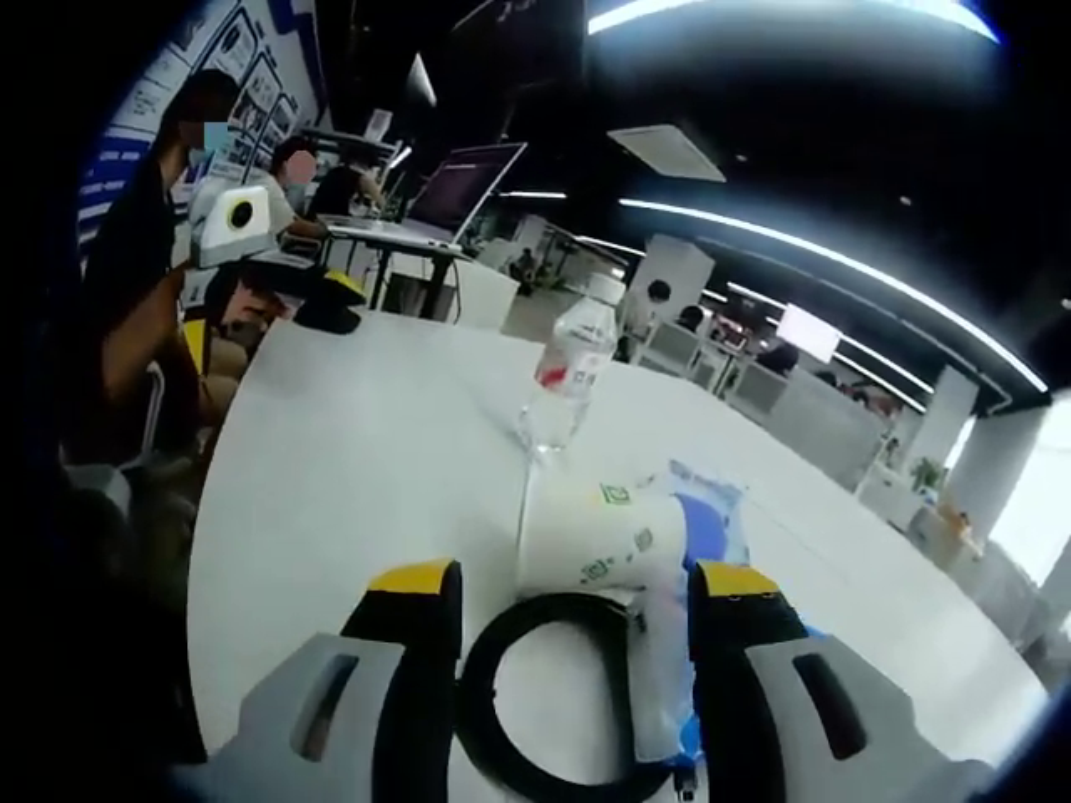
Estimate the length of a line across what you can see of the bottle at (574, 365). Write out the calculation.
Real span: about 5.1 cm
Opposite edges: (544, 352), (596, 375)
Apparent span = sqrt((596 - 544)^2 + (375 - 352)^2) = 57 px
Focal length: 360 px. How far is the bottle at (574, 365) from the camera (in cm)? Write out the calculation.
Depth = focal length * real span / apparent span = 360 * 5.1 / 57 = 32.2 cm
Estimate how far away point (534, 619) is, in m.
0.166
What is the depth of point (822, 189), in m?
2.278
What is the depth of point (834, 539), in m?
0.428
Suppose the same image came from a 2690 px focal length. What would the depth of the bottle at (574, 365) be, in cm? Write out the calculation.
Depth = focal length * real span / apparent span = 2690 * 5.1 / 57 = 240.7 cm
